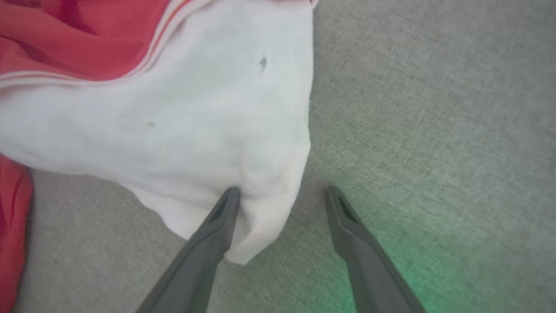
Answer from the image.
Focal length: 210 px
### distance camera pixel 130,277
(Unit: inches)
4.1

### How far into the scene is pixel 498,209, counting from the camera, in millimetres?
81

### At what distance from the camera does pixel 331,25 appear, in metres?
0.104

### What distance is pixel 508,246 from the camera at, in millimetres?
78

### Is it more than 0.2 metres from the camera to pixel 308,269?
No

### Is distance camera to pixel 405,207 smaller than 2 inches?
No

